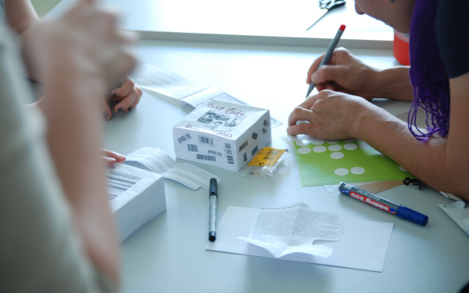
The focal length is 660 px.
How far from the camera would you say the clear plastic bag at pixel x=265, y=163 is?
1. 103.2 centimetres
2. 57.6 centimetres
1

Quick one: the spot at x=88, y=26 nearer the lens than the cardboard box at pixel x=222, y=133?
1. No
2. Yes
2

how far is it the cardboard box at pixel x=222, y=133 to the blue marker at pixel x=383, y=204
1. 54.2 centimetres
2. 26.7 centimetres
2

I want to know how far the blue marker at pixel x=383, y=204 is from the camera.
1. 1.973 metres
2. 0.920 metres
2

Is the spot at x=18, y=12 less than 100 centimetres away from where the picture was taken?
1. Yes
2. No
2

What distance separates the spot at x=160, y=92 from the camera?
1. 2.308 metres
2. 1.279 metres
2

